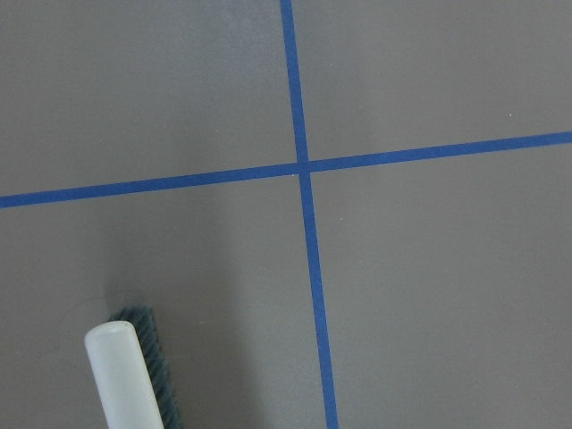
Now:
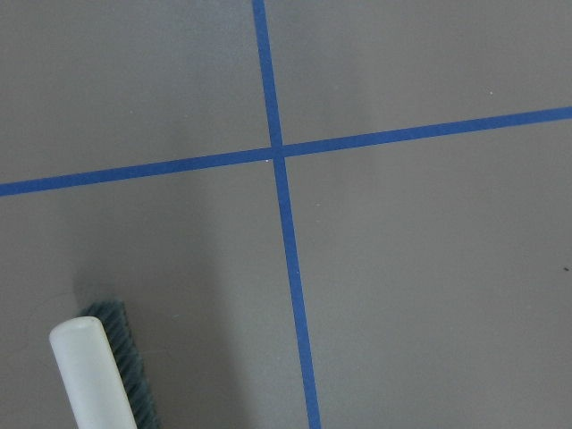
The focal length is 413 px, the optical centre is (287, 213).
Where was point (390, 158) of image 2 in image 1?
[411, 176]
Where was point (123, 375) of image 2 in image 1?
[152, 379]
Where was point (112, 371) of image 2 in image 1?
[142, 374]
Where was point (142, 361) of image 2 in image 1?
[168, 365]
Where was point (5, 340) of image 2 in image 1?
[38, 341]
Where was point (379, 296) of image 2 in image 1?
[398, 309]
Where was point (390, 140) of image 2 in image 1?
[411, 158]
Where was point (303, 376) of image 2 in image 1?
[323, 385]
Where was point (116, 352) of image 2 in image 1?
[146, 356]
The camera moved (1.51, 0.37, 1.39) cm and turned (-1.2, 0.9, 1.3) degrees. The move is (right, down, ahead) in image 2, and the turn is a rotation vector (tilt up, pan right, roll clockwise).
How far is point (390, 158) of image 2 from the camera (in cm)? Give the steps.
Match in image 1: (411, 176)
Lens distortion: small
Without the rotation = (411, 176) rotated by (1.2, -0.9, -1.3) degrees = (403, 165)
Shift in x = 403 − 390 = 13 px
Pixels from centre = 403 − 287 = 116 px
Depth = (focal length × move right − pixels from centre × move ahead) ÷ shift = (413 × 1.51 − 116 × 1.39) ÷ 13 = (623.63 − 161.24) ÷ 13 = 462.39 ÷ 13 = 35.6 cm
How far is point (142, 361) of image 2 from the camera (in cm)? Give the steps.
Match in image 1: (168, 365)
Lens distortion: small
Without the rotation = (168, 365) rotated by (1.2, -0.9, -1.3) degrees = (165, 359)
Shift in x = 165 − 142 = 23 px
Pixels from centre = 165 − 287 = -122 px
Depth = (focal length × move right − pixels from centre × move ahead) ÷ shift = (413 × 1.51 − (-122) × 1.39) ÷ 23 = (623.63 − (-169.58)) ÷ 23 = 793.21 ÷ 23 = 34.5 cm
